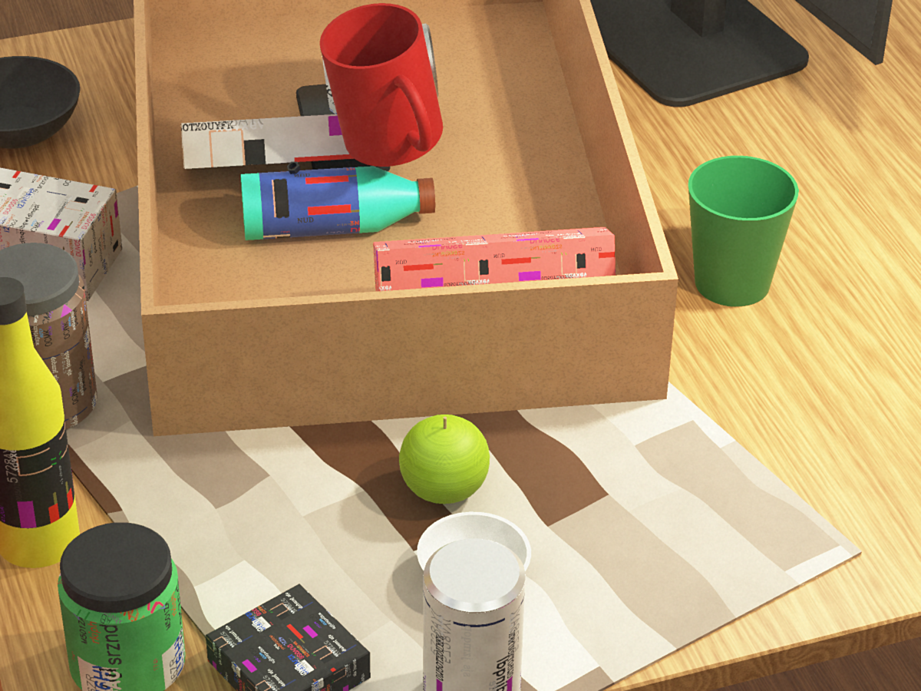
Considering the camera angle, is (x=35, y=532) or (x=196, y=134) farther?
(x=196, y=134)

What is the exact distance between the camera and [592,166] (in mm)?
1997

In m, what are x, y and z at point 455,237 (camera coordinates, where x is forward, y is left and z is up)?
(1.797, 0.004, 0.086)

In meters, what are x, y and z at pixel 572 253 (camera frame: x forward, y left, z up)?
(1.777, -0.088, 0.072)

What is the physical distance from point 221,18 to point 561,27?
1.097ft

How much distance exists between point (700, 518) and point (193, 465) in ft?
1.254

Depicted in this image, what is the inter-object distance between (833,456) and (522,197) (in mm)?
397

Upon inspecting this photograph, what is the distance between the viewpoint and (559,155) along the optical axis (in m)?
2.022

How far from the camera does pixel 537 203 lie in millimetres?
1966

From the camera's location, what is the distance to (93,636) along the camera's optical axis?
1488 mm

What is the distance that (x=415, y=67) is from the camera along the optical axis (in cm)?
181.8

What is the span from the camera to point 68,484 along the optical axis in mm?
1608

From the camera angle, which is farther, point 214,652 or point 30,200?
point 30,200

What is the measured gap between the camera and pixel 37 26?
11.539 ft

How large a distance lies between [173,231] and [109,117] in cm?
19.4

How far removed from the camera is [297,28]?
217.8 cm

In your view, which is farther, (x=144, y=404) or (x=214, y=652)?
(x=144, y=404)

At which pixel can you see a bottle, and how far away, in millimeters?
(329, 202), 1890 millimeters
